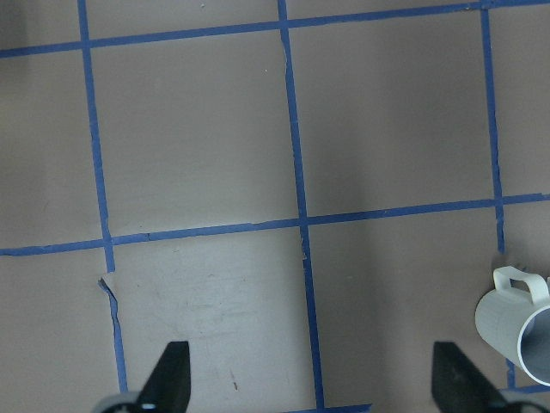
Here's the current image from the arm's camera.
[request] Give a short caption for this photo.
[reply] Gripper above a blue-taped grid
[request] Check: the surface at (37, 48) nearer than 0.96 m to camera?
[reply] yes
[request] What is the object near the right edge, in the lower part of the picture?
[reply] A white mug with a handle
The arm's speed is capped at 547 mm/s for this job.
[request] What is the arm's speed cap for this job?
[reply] The arm's speed is capped at 547 mm/s.
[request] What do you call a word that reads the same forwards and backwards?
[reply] It is called a palindrome.
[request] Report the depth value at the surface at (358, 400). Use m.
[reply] 0.495
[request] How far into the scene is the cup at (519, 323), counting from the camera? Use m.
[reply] 0.405
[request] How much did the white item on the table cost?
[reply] The photo doesn't show its price, so I can't tell.
